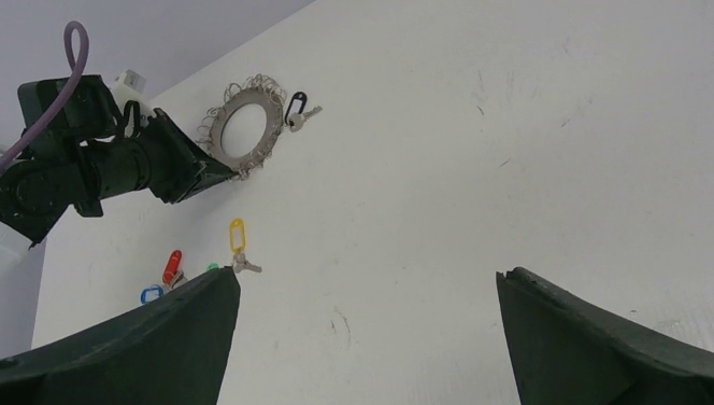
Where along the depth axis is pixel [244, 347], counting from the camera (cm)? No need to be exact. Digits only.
55
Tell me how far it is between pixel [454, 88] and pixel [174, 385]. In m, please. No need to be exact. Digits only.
0.47
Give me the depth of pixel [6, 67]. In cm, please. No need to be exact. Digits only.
73
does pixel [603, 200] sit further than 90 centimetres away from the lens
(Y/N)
N
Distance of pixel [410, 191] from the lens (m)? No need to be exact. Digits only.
0.50
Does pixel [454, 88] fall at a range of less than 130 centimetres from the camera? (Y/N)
Y
